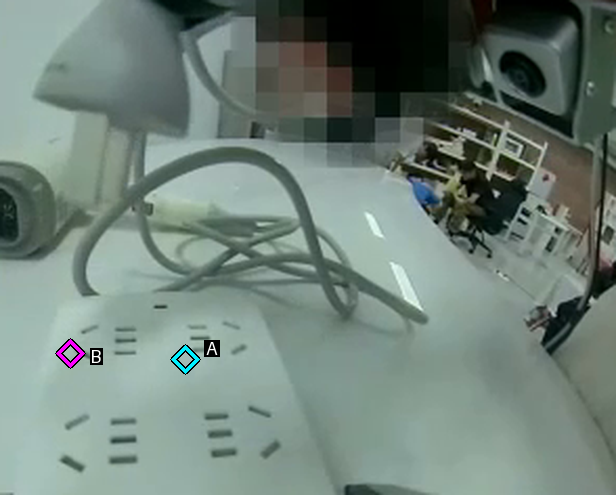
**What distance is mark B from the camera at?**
8.1 centimeters.

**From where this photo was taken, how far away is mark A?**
9.6 centimeters.

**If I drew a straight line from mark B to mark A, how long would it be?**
4.1 centimeters.

